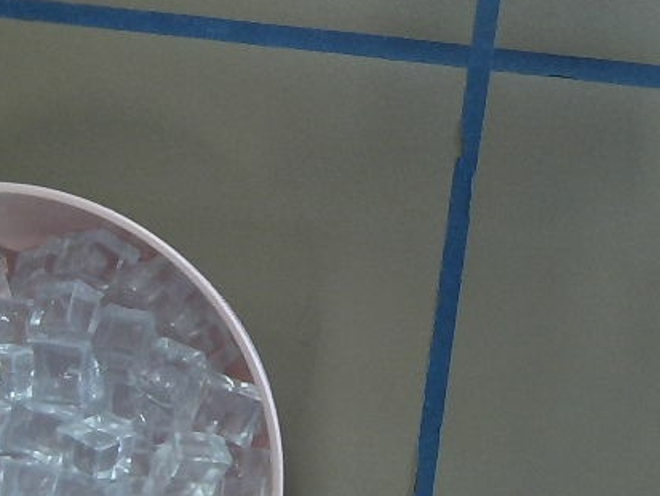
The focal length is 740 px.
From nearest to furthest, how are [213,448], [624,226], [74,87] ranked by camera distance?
[213,448] → [624,226] → [74,87]

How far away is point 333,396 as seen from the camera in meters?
0.341

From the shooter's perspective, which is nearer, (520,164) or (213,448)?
(213,448)

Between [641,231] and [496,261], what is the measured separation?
0.066 m

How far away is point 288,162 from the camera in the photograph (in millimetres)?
345

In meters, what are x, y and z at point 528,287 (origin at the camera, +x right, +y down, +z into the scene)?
(0.090, 0.018, 0.334)

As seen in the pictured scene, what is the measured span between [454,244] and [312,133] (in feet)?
0.271

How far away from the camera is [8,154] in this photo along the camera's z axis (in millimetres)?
358

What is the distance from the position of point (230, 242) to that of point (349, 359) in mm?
77

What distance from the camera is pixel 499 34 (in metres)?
0.338

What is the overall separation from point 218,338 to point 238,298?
0.057 meters

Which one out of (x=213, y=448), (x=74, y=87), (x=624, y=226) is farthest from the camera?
(x=74, y=87)

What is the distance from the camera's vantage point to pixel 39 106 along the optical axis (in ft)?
1.171

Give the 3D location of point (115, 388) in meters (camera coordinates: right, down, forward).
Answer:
(-0.085, 0.056, 0.294)

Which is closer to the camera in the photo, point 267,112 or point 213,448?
point 213,448

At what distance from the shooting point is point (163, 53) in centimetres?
35.2

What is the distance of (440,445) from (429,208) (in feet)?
0.359

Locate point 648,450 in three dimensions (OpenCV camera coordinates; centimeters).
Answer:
(14.5, 9.2, 32.8)

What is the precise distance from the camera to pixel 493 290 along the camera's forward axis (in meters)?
0.336

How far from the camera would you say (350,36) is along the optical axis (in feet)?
1.128

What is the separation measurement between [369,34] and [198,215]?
0.114 metres

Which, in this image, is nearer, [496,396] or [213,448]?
[213,448]

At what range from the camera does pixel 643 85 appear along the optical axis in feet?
1.087
